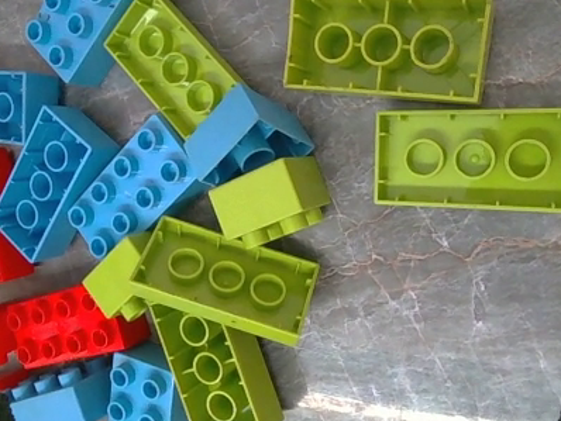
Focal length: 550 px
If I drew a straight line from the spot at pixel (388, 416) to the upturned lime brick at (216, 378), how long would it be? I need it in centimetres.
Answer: 6.9 cm
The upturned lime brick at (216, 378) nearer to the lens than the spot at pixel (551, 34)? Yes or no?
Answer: No
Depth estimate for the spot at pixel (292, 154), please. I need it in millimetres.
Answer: 204 mm
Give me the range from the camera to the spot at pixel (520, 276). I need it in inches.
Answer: 7.3 in
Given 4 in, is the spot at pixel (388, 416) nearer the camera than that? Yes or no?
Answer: No
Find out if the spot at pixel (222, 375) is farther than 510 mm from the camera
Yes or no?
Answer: No
